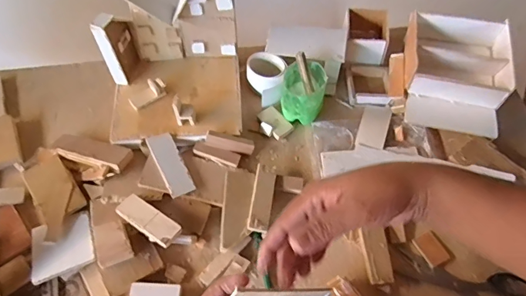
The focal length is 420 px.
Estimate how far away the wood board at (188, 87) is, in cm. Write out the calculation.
Edge pixels: (113, 104), (240, 94)
Actual span ≈ 18.1 cm
Apparent span = sqrt((240 - 113)^2 + (104 - 94)^2) = 127 px
Depth = focal length * actual span / apparent span = 420 * 18.1 / 127 = 59.9 cm
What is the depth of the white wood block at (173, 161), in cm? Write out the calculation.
Edge pixels: (156, 135), (184, 194)
Actual span ≈ 8.4 cm
Apparent span = sqrt((184 - 156)^2 + (194 - 135)^2) = 65 px
Depth = focal length * actual span / apparent span = 420 * 8.4 / 65 = 54.3 cm
